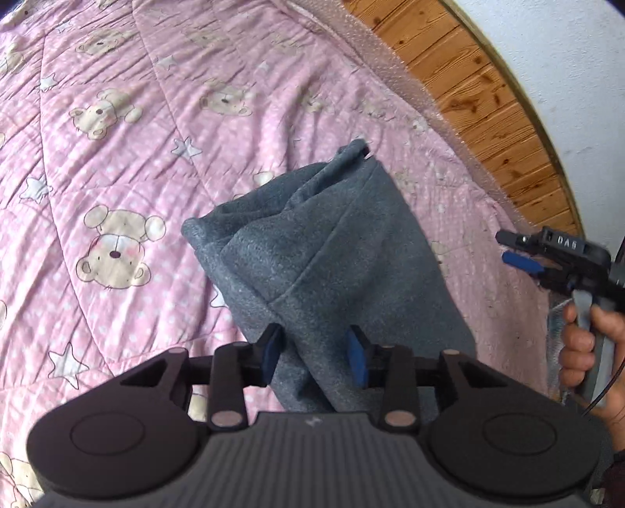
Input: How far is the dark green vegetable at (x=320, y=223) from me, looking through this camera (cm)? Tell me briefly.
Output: The camera can't see the dark green vegetable from here.
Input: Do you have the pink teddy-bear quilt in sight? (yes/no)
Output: Yes
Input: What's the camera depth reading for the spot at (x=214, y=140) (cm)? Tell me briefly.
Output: The spot at (x=214, y=140) has a depth from the camera of 22.5 centimetres.
